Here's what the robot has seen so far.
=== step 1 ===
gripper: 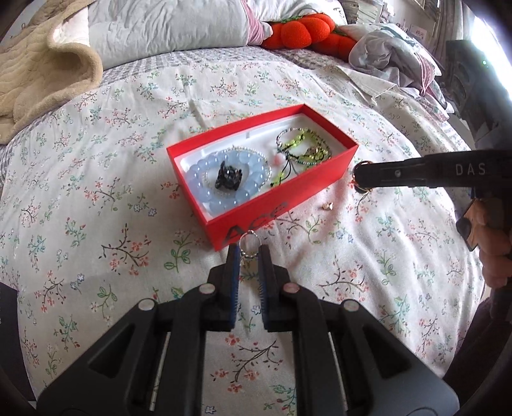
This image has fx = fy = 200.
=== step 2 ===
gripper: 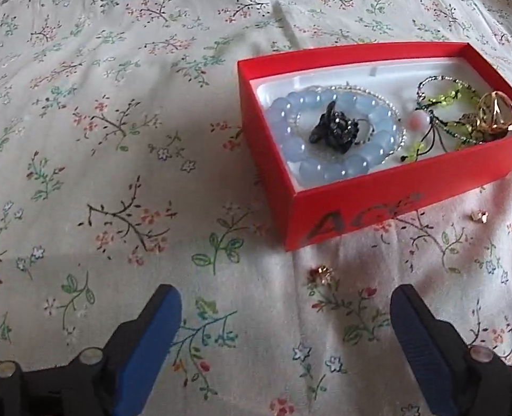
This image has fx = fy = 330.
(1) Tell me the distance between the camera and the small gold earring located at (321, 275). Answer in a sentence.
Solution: Measured from the camera, the small gold earring located at (321, 275) is 16.6 cm away.
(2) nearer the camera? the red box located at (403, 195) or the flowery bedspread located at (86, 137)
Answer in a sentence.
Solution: Looking at the red box located at (403, 195) and the flowery bedspread located at (86, 137), the camera sits closer to the red box.
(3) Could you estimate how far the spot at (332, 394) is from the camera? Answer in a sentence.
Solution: The camera depth at the spot at (332, 394) is 13.5 cm.
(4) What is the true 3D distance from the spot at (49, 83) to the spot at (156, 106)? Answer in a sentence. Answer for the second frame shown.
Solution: The distance of the spot at (49, 83) from the spot at (156, 106) is about 13.4 cm.
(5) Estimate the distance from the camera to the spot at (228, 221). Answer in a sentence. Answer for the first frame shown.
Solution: Looking through the camera, the spot at (228, 221) is about 14.3 cm away.
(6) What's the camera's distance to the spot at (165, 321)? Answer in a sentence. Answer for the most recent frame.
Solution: The spot at (165, 321) is at a depth of 9.9 cm.
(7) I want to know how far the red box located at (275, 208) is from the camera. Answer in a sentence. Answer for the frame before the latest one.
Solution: The distance from the camera to the red box located at (275, 208) is 17.4 cm.
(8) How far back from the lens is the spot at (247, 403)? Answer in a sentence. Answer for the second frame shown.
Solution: The spot at (247, 403) lies at roughly 13.3 cm from the camera.
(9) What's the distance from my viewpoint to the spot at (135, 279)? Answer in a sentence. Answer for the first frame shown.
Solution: As far as I can tell, the spot at (135, 279) is 14.9 cm from the camera.
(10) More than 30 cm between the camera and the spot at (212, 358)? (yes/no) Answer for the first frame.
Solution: No
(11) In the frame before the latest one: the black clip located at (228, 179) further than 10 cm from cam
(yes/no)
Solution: Yes
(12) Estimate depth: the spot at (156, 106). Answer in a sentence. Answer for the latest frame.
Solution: Seen from the camera, the spot at (156, 106) lies at a depth of 21.8 cm.
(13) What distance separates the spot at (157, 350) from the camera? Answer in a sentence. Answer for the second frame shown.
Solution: The distance from the camera to the spot at (157, 350) is 8.9 cm.
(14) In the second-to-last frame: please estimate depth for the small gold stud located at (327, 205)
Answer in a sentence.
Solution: In camera coordinates, the small gold stud located at (327, 205) has a depth of 20.7 cm.
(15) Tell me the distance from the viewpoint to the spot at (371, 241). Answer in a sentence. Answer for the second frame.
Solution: As far as I can tell, the spot at (371, 241) is 17.1 cm from the camera.
